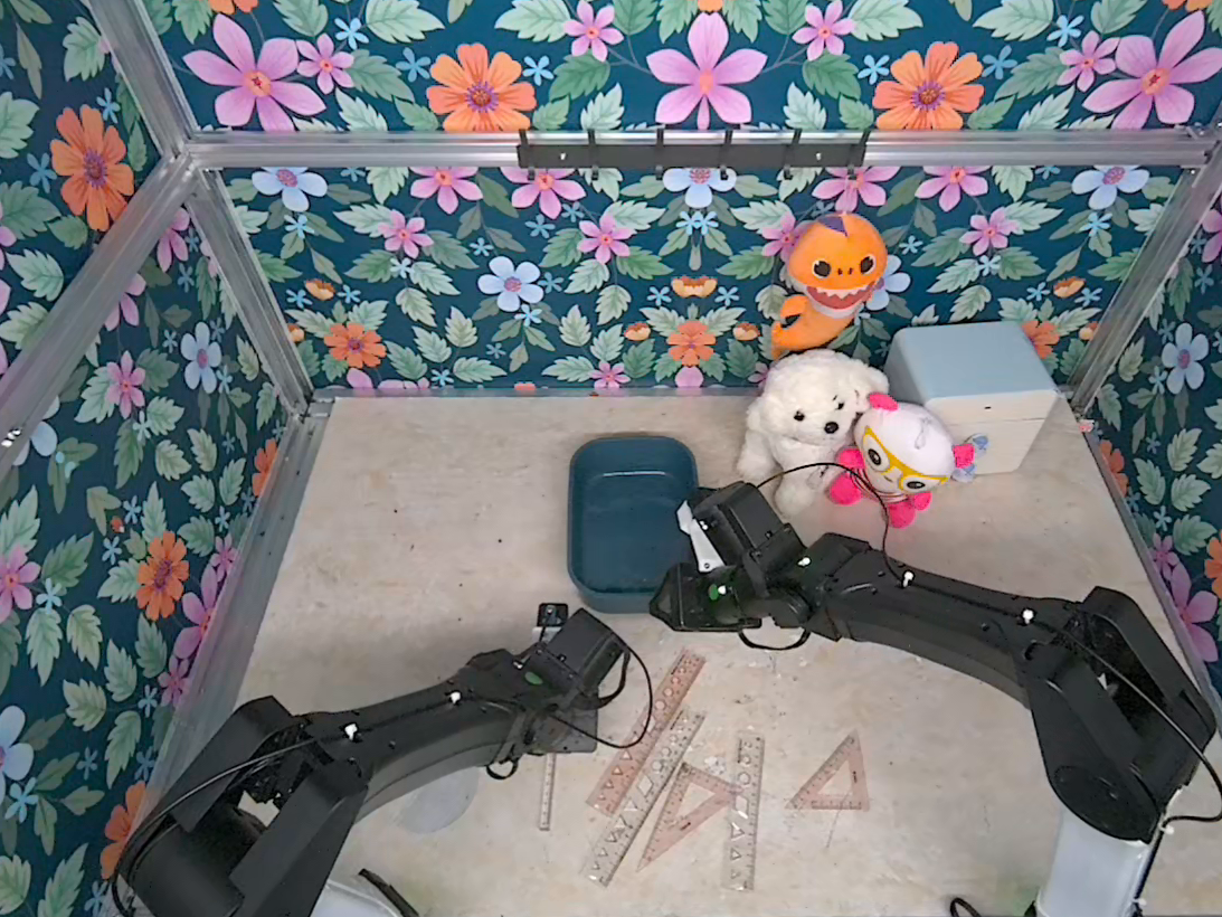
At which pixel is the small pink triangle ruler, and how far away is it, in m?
(840, 783), 0.873 m
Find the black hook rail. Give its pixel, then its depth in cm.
(591, 156), 93.5 cm
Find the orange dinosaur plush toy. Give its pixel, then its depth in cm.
(839, 261), 98.3 cm
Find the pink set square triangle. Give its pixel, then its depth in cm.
(697, 796), 86.1 cm
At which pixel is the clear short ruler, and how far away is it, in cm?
(747, 777), 87.3 cm
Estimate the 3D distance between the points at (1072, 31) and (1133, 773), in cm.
76.9
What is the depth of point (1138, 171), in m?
1.00
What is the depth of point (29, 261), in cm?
74.9
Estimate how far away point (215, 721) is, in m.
0.93
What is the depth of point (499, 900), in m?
0.81
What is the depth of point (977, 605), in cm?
56.2
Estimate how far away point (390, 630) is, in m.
0.98
